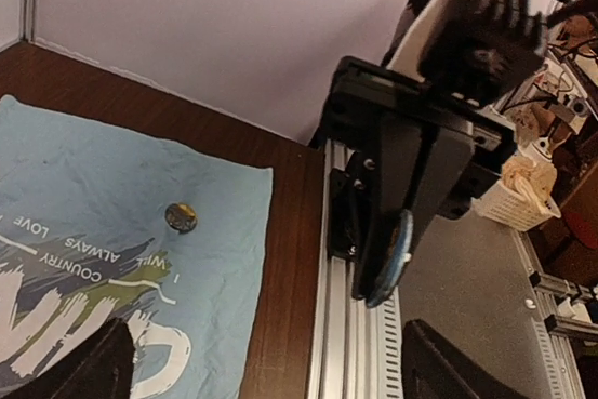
What is the lateral distance, with direction, from the gripper tips to the T-shirt at [55, 233], in cm? Answer: 24.8 left
If we only count the gripper's forward direction, how far is the T-shirt at [55, 233] from the fingertips, in cm? Answer: 23.7
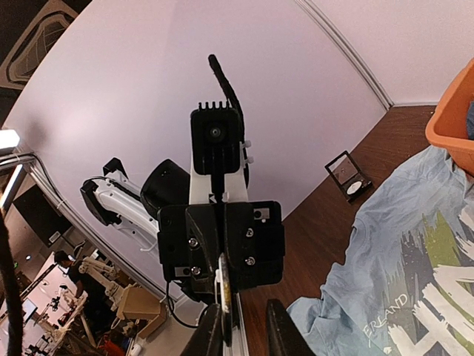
What is the lateral distance, with direction, from the gripper tips to the light blue T-shirt at [398, 300], in cm? Answer: 21.3 right
If we only count the gripper's forward direction, how far is the light blue T-shirt at [398, 300] from the fingertips, in cm? Answer: 11.5
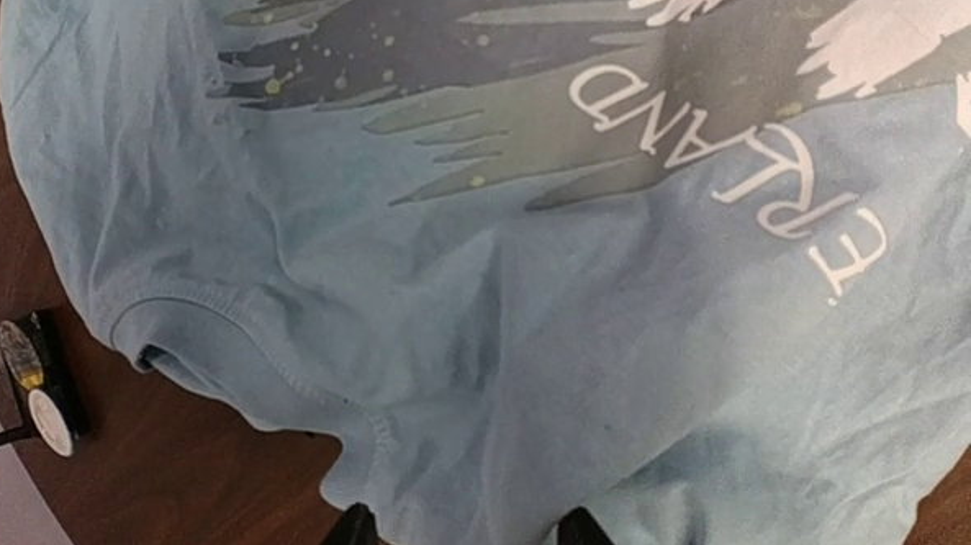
What is the lateral distance, with direction, from the gripper tips to the small round silvery disc at [48, 418], in cm? Answer: 23.0 left
If we only count the gripper's forward direction, how far is the small round silvery disc at [48, 418] from the fingertips, in cm? Answer: 11.0
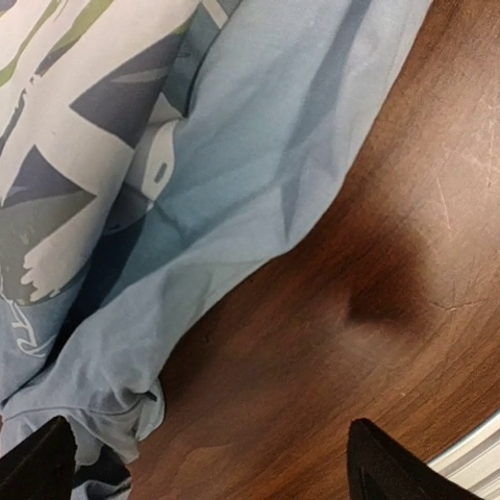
What is the lateral distance, with direction, from the gripper tips to the clothing at [65, 210], in cm? Answer: 4.4 left
If we only count the gripper's forward direction, how far is the clothing at [65, 210] from the fingertips, in cm? Answer: 3.3
